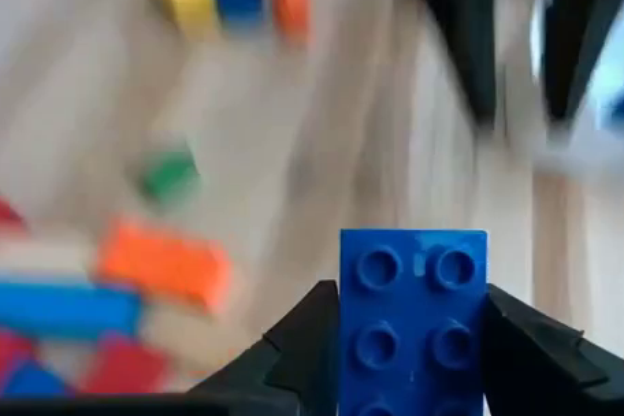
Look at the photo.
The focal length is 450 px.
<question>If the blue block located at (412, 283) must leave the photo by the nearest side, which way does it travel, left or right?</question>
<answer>right</answer>
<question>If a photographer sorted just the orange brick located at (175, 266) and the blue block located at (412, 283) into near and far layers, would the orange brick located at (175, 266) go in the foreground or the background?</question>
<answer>the background</answer>
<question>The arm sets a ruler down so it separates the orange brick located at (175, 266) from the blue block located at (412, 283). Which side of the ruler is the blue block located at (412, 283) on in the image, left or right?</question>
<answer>right</answer>
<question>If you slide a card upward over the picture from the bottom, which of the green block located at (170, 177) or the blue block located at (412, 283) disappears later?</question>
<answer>the green block</answer>
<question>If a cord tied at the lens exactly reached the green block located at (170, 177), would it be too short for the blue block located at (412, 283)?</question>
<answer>no</answer>
